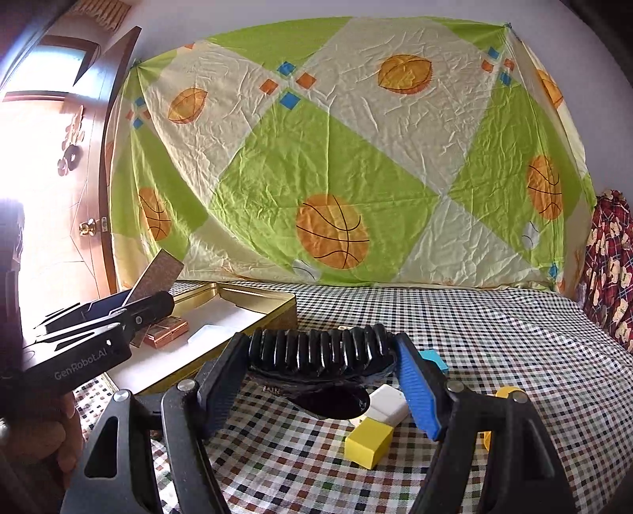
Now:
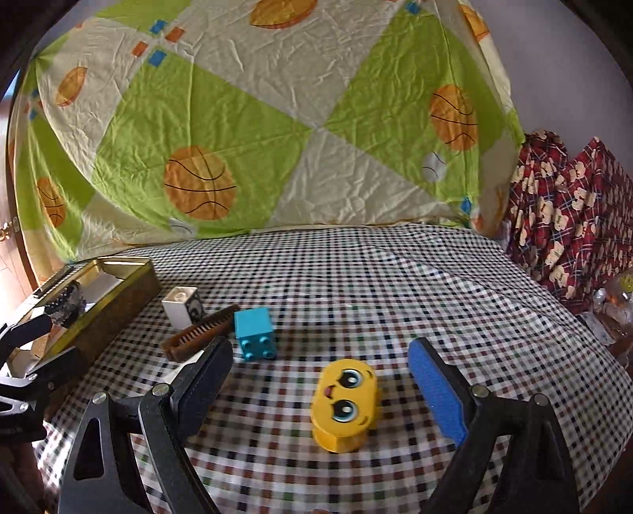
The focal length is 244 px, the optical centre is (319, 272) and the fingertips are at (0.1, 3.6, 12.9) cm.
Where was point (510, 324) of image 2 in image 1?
[593, 367]
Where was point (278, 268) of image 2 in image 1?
[414, 320]
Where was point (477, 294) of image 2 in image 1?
[569, 346]
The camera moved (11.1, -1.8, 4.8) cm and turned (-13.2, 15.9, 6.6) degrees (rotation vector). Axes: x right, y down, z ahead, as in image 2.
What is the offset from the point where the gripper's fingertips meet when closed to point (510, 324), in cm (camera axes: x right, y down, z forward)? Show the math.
Match in image 1: (593, 367)
Lens distortion: too large to triangulate
Depth by eye ≈ 21.9 cm
Right of the camera ≈ 22.7 cm
Down from the camera ≈ 6.1 cm
From the fingertips = (right, down, depth) − fingertips = (22.7, 6.1, 21.9) − (0.1, 3.6, 12.9) = (22.6, 2.5, 9.0) cm
Between the fingers? no
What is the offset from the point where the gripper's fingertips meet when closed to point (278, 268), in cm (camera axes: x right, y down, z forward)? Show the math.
Match in image 1: (414, 320)
Lens distortion: too large to triangulate
Depth by eye ≈ 36.4 cm
Right of the camera = (x − centre x) × depth ÷ focal length = (278 − 319) × 36.4 ÷ 244 = -6.1 cm
Down from the camera = (y − centre y) × depth ÷ focal length = (268 − 272) × 36.4 ÷ 244 = -0.6 cm
From the fingertips = (right, down, depth) − fingertips = (-6.1, -0.6, 36.4) − (0.1, 3.6, 12.9) = (-6.2, -4.2, 23.5) cm
Between the fingers? no
